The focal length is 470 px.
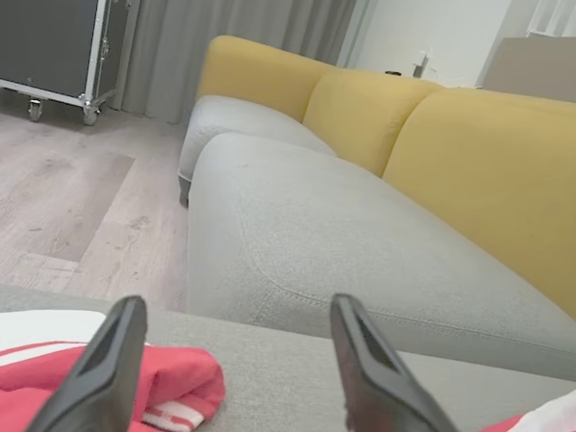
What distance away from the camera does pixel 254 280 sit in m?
0.58

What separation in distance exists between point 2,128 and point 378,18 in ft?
7.21

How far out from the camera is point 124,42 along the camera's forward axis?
319.2 cm

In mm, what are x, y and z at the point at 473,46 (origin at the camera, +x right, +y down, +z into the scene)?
(700, -638, 1953)

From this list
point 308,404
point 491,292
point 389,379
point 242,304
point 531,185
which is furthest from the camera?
point 531,185

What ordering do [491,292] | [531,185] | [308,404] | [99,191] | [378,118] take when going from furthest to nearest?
[378,118] → [99,191] → [531,185] → [491,292] → [308,404]

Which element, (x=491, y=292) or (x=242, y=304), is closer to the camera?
(x=242, y=304)

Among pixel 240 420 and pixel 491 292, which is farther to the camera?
pixel 491 292

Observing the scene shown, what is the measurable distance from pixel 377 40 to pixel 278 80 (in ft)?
2.23

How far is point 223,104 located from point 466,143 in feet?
4.17

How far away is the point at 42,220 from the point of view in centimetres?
127.3

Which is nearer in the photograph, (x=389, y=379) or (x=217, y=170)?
(x=389, y=379)

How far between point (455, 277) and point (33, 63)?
225.3 centimetres

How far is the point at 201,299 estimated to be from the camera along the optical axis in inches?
27.01

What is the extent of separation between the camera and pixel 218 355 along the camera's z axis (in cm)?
30.5

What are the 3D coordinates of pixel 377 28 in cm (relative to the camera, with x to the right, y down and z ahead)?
(52.1, -110.6, 301.2)

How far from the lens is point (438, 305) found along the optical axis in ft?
2.03

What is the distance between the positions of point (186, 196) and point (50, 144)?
72.3 centimetres

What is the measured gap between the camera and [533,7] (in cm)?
181.1

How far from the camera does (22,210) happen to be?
129.4 cm

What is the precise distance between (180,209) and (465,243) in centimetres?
105.9

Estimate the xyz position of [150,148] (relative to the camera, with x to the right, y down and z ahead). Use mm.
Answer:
(-730, -357, 2493)

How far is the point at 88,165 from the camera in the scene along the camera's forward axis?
188.1 cm
